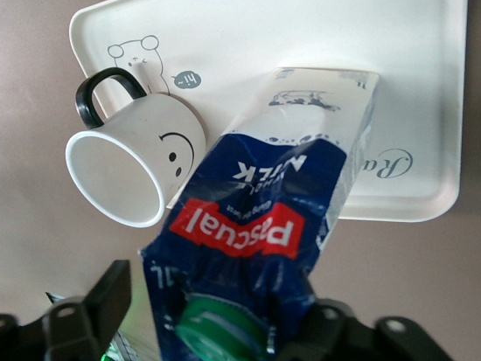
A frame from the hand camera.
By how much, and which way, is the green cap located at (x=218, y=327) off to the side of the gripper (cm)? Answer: Right by 0.5 cm
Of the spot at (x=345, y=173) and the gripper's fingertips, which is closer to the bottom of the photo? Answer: The gripper's fingertips
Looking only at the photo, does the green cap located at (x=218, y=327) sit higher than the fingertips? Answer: No
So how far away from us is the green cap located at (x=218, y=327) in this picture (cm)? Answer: 10.9 cm
